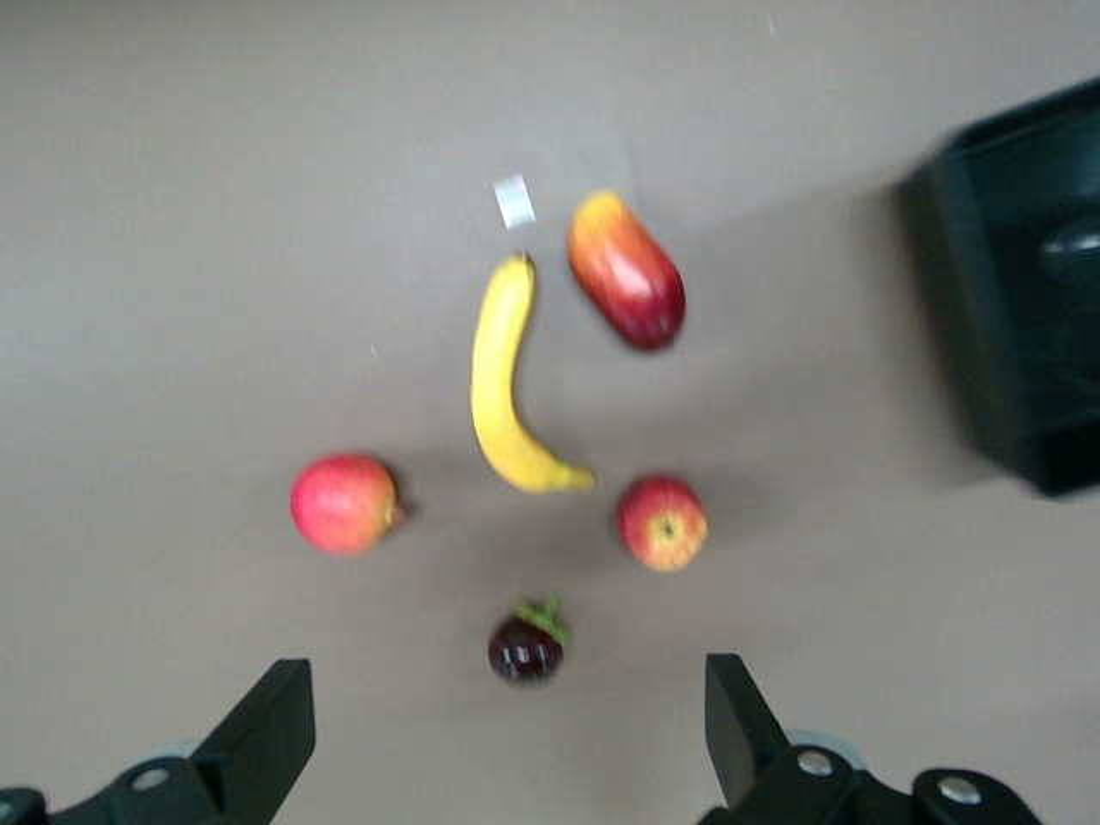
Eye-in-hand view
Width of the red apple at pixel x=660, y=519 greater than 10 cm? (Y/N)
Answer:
N
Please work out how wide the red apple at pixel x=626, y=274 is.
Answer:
6.0 cm
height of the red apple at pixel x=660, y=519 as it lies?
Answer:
6.9 cm
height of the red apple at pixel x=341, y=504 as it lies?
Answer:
7.0 cm
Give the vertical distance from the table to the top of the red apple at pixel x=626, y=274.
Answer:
5.5 cm
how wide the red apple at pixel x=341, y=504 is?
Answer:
7.7 cm
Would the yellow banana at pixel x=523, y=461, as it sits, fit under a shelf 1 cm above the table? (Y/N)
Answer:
N
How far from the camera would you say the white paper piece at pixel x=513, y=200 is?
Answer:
51.2 cm
